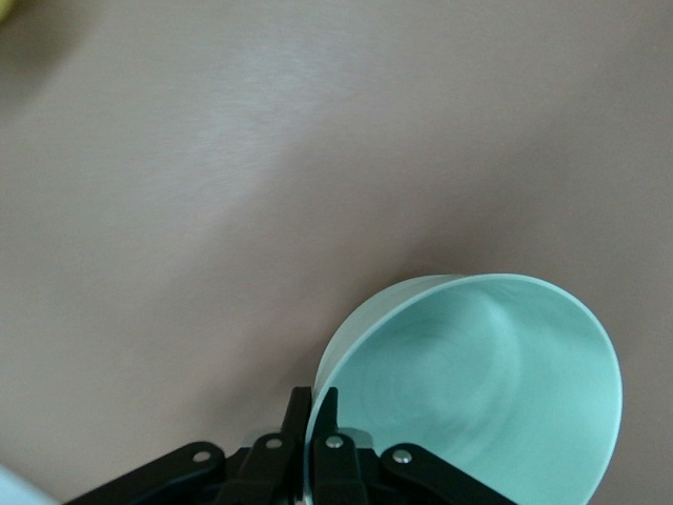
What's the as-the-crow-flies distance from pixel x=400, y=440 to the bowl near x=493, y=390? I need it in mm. I'd say 51 millimetres.
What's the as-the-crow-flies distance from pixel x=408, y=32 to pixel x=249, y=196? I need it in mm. I'd say 95 millimetres.
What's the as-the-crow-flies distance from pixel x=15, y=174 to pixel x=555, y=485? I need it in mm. I'd say 260 millimetres.
